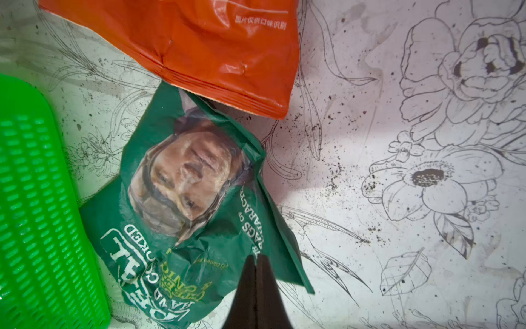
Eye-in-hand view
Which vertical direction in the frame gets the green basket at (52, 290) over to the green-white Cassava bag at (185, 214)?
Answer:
up
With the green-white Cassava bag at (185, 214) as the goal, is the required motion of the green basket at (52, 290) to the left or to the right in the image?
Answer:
right
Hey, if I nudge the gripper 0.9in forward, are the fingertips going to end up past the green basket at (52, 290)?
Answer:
No
